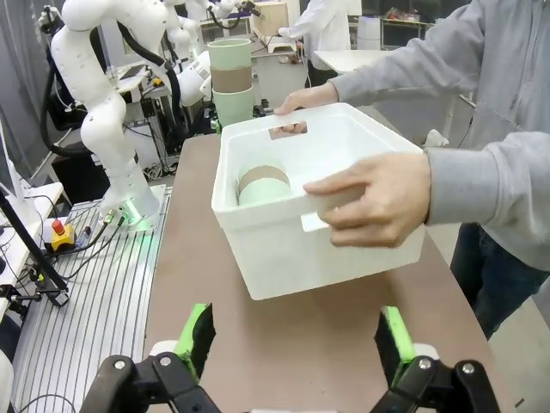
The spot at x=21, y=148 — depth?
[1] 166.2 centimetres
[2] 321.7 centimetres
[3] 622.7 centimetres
[2]
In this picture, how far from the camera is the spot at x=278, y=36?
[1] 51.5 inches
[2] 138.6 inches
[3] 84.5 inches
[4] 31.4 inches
[3]
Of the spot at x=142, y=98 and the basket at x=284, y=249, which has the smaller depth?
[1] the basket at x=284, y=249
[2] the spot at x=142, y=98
[1]
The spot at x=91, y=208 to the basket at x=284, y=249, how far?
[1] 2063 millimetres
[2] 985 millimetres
[2]
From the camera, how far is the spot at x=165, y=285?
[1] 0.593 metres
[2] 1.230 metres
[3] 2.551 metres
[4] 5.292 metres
[1]
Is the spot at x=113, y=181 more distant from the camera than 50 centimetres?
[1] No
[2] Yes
[2]
